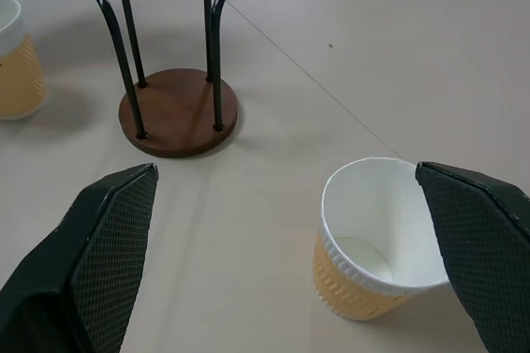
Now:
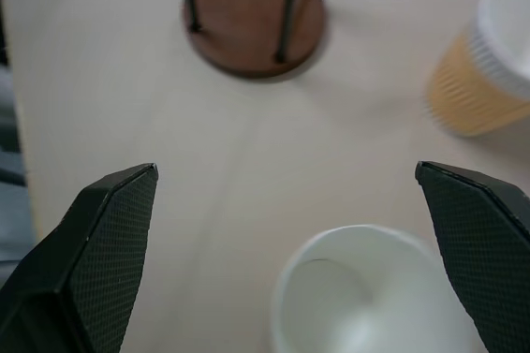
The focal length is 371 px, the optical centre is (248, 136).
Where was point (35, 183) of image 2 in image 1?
out of view
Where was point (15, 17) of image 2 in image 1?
out of view
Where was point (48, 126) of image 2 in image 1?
out of view
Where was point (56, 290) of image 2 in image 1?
on the gripper
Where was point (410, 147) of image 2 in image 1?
[316, 341]
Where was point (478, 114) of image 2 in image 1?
[365, 302]
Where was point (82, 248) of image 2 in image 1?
on the gripper
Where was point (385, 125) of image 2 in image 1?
[285, 319]
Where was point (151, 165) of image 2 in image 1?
on the gripper
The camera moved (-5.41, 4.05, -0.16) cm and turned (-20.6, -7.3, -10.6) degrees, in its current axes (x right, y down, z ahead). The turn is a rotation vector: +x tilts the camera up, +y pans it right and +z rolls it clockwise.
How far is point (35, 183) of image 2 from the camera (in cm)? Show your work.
Same point in image 1: out of view, so can't triangulate
Depth ≈ 23.4 cm
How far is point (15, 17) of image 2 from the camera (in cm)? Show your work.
Same point in image 1: out of view, so can't triangulate
Depth ≈ 27.2 cm
